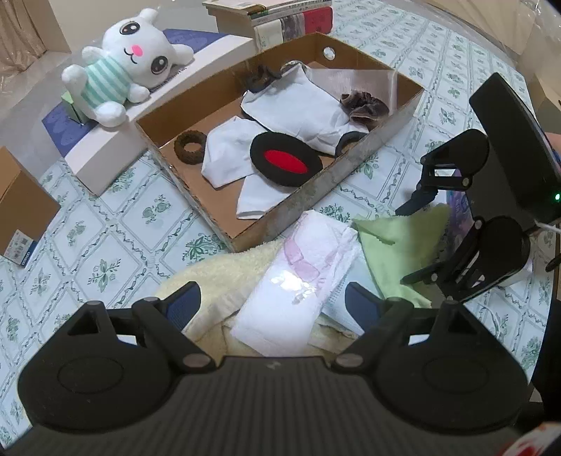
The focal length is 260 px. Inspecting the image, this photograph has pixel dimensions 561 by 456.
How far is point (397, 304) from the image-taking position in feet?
0.298

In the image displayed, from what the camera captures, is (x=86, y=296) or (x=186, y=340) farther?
(x=86, y=296)

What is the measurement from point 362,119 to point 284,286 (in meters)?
0.249

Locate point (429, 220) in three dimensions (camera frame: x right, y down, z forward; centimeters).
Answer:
(17.3, -0.1, 25.3)

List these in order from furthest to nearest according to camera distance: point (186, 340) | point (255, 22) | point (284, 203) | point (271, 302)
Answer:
1. point (255, 22)
2. point (284, 203)
3. point (271, 302)
4. point (186, 340)

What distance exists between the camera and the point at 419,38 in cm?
51.3

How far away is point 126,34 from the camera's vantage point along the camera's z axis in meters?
0.236

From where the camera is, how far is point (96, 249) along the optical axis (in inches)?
10.66

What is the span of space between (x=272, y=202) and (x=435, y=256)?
0.628 ft

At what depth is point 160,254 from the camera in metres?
0.266

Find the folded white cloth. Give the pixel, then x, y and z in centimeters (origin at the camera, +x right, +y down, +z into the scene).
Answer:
[298,281], at (1.9, 4.3, 18.8)

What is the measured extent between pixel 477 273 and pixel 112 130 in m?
0.420

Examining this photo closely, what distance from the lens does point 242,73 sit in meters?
0.334

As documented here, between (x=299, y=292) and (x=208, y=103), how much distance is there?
285 mm

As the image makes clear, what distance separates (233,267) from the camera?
21.7cm

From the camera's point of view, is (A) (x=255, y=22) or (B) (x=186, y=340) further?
(A) (x=255, y=22)

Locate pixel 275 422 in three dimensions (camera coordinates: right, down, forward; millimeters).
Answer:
(0, 39, 40)

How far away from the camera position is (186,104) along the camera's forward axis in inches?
12.22
